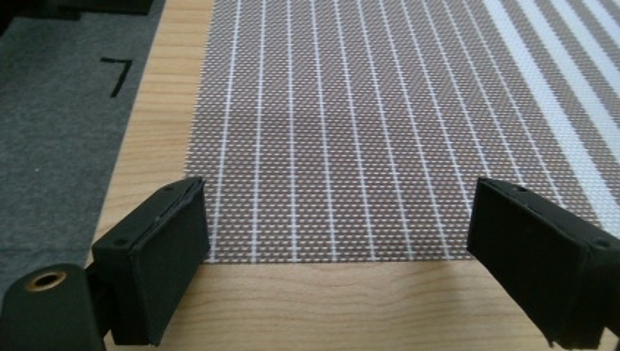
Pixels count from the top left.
Estimate how far from the lens the point at (x=265, y=89) is. Roughly is fine. 14 cm
Depth difference? the point at (x=594, y=43) vs. the point at (x=410, y=205). Roughly is fine. 6 cm
I want to know how far the point at (x=261, y=117) is from the camera. Roughly is fine. 13 cm
